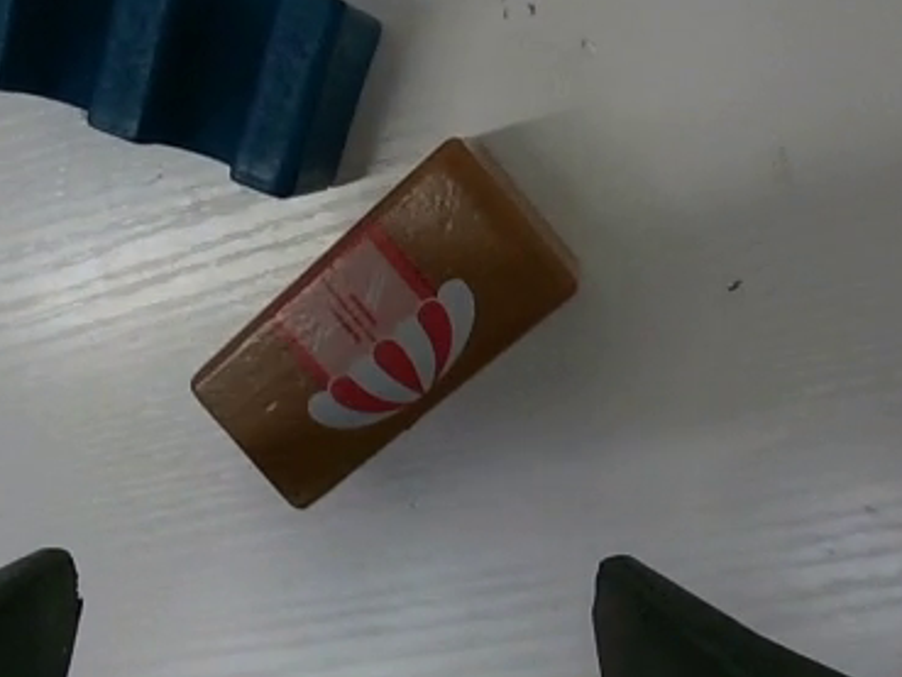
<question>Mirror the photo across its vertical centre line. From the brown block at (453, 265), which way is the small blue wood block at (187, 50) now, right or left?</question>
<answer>right</answer>
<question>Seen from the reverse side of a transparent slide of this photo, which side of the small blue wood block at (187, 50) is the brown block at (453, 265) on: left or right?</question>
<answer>left</answer>
